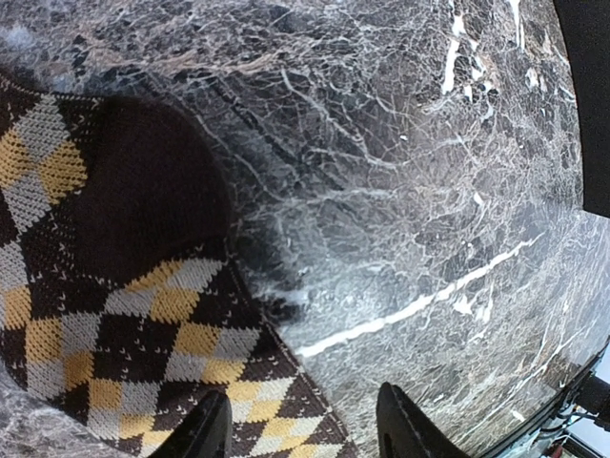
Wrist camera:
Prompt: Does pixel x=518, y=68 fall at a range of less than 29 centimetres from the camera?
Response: yep

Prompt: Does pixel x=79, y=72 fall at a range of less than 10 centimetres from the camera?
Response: yep

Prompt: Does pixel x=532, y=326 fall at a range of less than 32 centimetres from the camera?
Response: yep

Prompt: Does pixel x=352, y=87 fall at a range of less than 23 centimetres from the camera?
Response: yep

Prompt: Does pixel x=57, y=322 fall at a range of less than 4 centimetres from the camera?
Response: nope

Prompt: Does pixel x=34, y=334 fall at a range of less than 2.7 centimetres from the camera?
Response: nope

